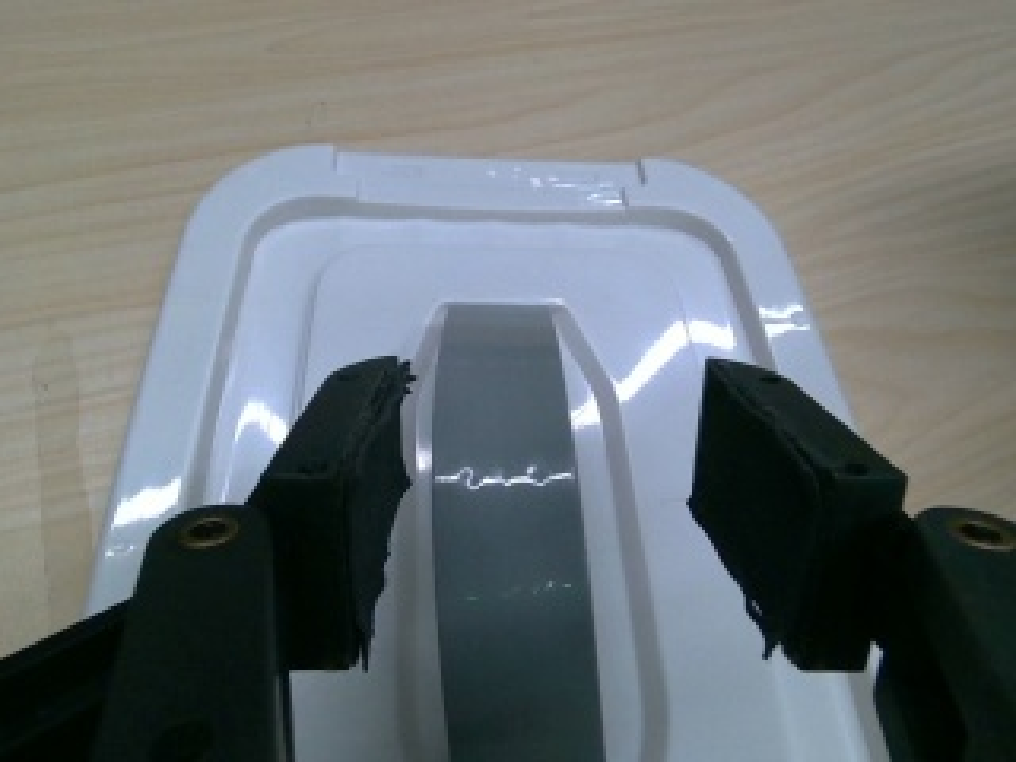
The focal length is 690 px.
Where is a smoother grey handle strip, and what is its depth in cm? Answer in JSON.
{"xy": [512, 557], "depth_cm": 10.8}
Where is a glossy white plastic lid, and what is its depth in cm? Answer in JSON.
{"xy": [344, 242], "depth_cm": 19.4}
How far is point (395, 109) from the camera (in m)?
0.231
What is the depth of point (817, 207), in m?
0.226
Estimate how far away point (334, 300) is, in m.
0.185
